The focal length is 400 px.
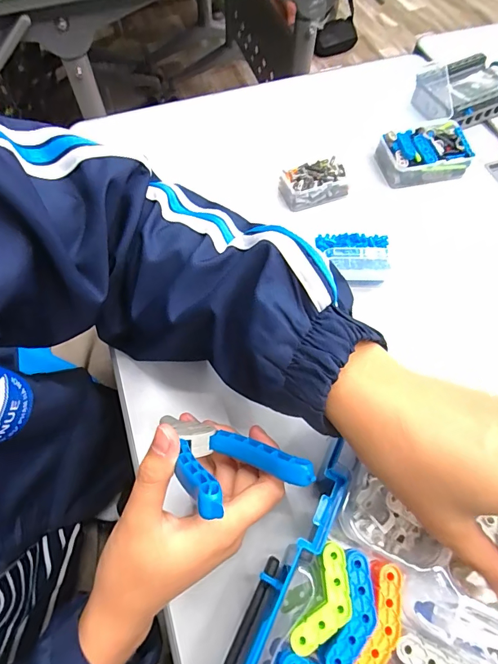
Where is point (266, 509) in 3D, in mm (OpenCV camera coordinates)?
(10, 106, 237)

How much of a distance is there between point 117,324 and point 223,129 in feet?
1.286

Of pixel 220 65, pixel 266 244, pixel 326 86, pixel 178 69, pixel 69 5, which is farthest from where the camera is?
pixel 178 69

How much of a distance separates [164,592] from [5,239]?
221 mm

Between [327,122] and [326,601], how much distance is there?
23.34 inches

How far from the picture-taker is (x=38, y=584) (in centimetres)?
33.3

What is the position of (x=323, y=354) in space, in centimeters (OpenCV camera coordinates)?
(3.7, 1.1, 19.5)

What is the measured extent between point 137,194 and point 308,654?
0.947ft

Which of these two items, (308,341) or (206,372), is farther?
(206,372)

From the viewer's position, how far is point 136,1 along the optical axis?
26.84 inches

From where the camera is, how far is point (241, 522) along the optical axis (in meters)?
0.231

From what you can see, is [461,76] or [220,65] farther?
[220,65]

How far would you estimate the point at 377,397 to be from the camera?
190 mm

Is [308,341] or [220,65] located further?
[220,65]

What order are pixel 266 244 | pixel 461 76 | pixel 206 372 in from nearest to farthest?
pixel 266 244
pixel 206 372
pixel 461 76

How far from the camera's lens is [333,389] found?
0.195m

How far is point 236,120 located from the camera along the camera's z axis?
559 millimetres

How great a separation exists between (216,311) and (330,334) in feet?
0.227

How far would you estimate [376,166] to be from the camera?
1.498ft

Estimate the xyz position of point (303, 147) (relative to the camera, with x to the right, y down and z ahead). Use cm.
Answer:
(8.5, -28.6, 61.6)

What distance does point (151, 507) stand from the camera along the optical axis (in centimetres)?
22.6

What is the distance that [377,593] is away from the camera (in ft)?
0.720

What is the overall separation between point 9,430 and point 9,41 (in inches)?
30.49
